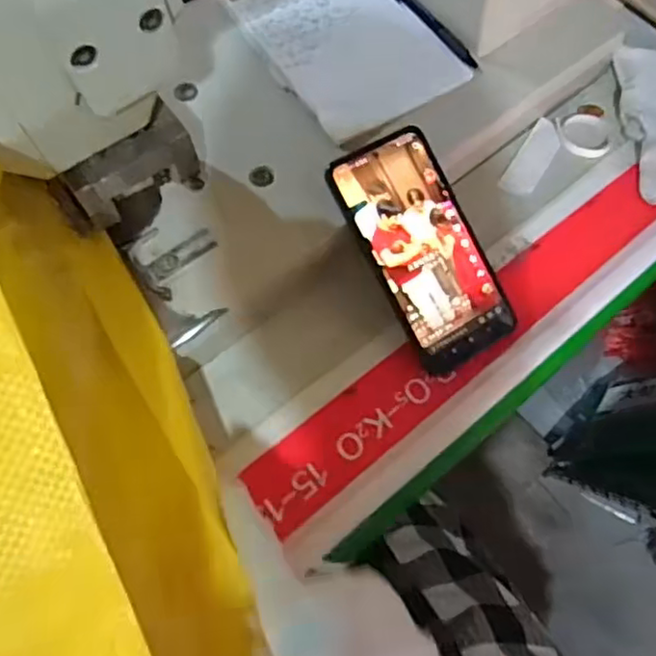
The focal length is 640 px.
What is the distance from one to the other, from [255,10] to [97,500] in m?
0.380

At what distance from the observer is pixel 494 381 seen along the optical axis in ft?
1.493

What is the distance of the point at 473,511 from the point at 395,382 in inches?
29.36

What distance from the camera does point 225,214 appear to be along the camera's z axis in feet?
1.465

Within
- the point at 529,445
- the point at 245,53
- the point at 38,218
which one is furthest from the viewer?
the point at 529,445

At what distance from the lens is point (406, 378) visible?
1.490 feet

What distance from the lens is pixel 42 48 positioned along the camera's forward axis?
270mm

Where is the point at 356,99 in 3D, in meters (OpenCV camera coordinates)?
(0.022, -0.175, 0.476)

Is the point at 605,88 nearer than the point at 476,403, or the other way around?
the point at 476,403

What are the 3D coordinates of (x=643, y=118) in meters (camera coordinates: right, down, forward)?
(0.272, -0.180, 0.514)

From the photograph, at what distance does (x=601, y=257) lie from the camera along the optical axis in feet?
1.579

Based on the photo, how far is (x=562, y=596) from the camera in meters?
1.081

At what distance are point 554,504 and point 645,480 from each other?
0.196 m

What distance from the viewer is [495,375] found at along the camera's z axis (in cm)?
45.5

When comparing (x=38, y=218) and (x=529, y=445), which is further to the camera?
(x=529, y=445)

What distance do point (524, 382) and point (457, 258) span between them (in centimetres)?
10.4

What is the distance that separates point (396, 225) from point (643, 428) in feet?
2.549

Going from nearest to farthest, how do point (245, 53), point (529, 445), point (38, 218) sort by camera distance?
1. point (38, 218)
2. point (245, 53)
3. point (529, 445)

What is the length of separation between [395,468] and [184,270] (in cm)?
19.3

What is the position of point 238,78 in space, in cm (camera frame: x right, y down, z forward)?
(-6.8, -19.3, 48.7)

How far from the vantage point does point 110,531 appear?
1.213 ft

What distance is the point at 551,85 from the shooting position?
1.664ft
